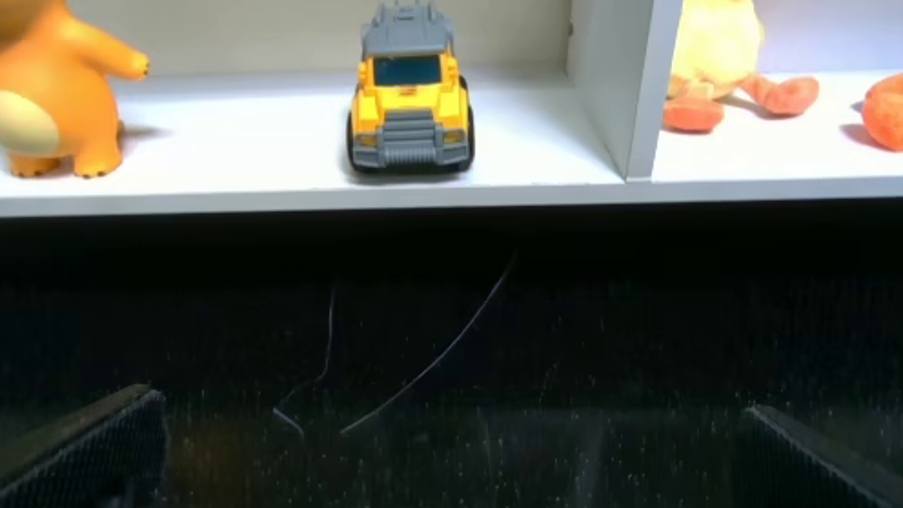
1. Should the camera pan left to bring the yellow plush duck to the centre of the shot?
No.
2. Which side of the toy truck needs a block so the yellow plush duck can't slide sideways into it, left or right, from the camera's view?
Right.
3. Trimming the image from the top edge downward, which of the toy truck or the yellow plush duck stays visible longer?
The toy truck.
